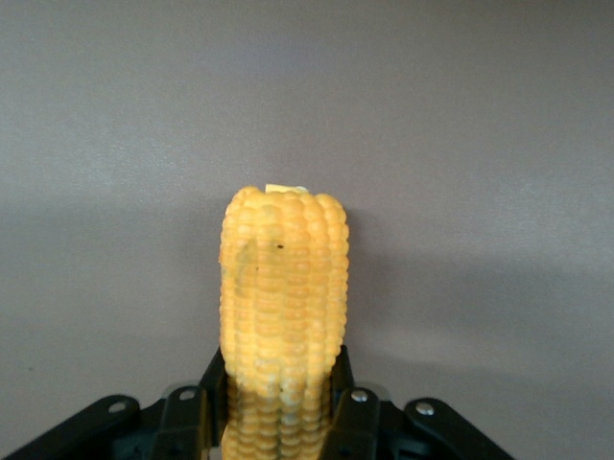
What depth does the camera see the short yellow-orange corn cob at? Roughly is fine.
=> 126 mm
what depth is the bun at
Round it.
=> bun not visible
